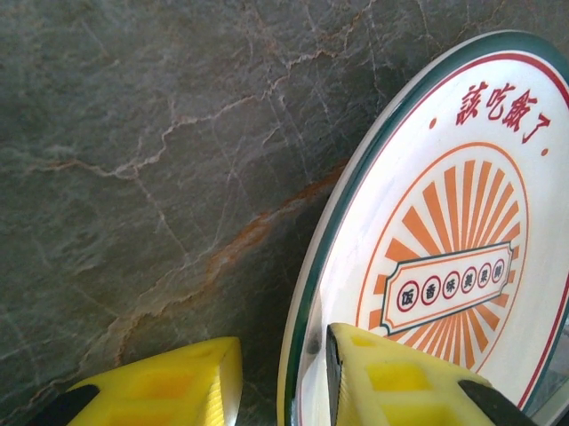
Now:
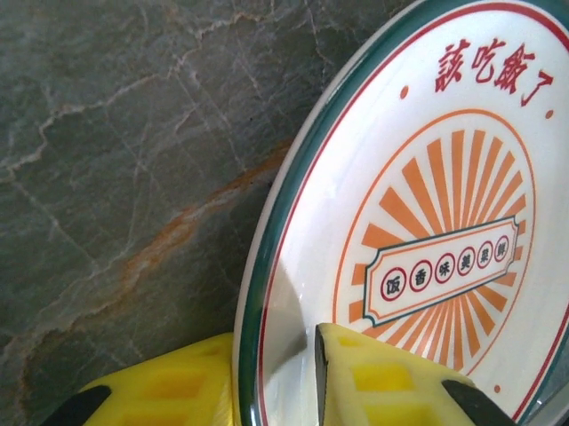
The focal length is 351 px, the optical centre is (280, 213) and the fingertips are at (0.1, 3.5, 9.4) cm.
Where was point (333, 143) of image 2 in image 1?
[378, 164]
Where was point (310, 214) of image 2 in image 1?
[352, 225]
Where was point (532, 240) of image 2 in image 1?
[523, 266]
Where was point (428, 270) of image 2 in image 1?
[437, 285]
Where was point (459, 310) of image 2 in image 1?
[460, 325]
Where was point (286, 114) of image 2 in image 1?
[347, 137]
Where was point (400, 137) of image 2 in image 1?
[424, 162]
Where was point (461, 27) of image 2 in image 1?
[483, 72]
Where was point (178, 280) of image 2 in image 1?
[248, 277]
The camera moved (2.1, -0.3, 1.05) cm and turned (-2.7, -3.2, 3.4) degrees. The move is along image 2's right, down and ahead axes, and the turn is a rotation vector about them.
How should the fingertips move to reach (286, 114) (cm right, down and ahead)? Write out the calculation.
Match in image 1: (347, 137)
Lens distortion: small
Corrected for the turn = (347, 137) rotated by (2.7, 3.2, -3.4) degrees = (363, 114)
Disparity in x = 363 - 286 = 77 px
Pixels from centre = 363 - 280 = 83 px
Depth = (focal length * move right - pixels from centre * move ahead) / disparity = (351 * 2.1 - 83 * 1.05) / 77 = (737.1 - 87.15) / 77 = 649.95 / 77 = 8.4 cm
Right of the camera = (x - centre x) * depth / focal length = (286 - 280) * 8.4 / 351 = 0.1 cm
Down from the camera = (y - centre y) * depth / focal length = (114 - 213) * 8.4 / 351 = -2.4 cm
From the fingertips = (right, down, depth) - fingertips = (0.1, -2.4, 8.4) - (0.1, 3.5, 9.4) = (0.0, -5.9, -1.0) cm
Would the fingertips close on that exact spot? no
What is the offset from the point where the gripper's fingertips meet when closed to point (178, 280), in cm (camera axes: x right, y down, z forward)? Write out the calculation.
Match in image 1: (248, 277)
Lens distortion: small
Corrected for the turn = (248, 277) rotated by (2.7, 3.2, -3.4) degrees = (271, 261)
Disparity in x = 271 - 178 = 93 px
Pixels from centre = 271 - 280 = -9 px
Depth = (focal length * move right - pixels from centre * move ahead) / disparity = (351 * 2.1 - (-9) * 1.05) / 93 = (737.1 - (-9.45)) / 93 = 746.55 / 93 = 8.0 cm
Right of the camera = (x - centre x) * depth / focal length = (178 - 280) * 8.0 / 351 = -2.3 cm
Down from the camera = (y - centre y) * depth / focal length = (280 - 213) * 8.0 / 351 = 1.5 cm
From the fingertips = (right, down, depth) - fingertips = (-2.3, 1.5, 8.0) - (0.1, 3.5, 9.4) = (-2.4, -2.0, -1.4) cm
Would the fingertips close on that exact spot? no
